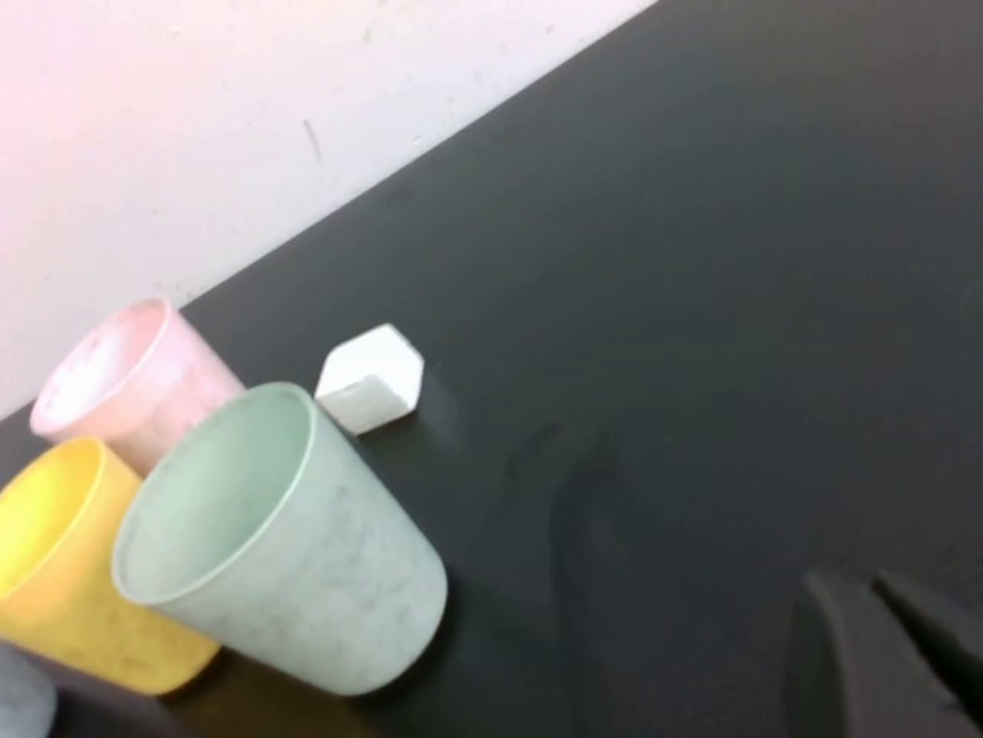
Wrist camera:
In photo terms, if a rope tied to the green cup at 264,538 is pulled rightwards, does the green cup at 264,538 move away from the centre or toward the centre?
Options: away from the centre | toward the centre
Answer: toward the centre
Which side of centre, left or right, is the only one the green cup at 264,538 is present in?
Options: left | right
Answer: left
Would taping a card over the left half of the image leave the pink cup at 142,377 mostly uncovered?
Options: yes | no
Answer: no
Comparing closeness to the camera, which of these claims is a mistake: the pink cup at 142,377 is nearer or the green cup at 264,538 is nearer?
Options: the pink cup is nearer | the green cup is nearer
Answer: the pink cup is nearer
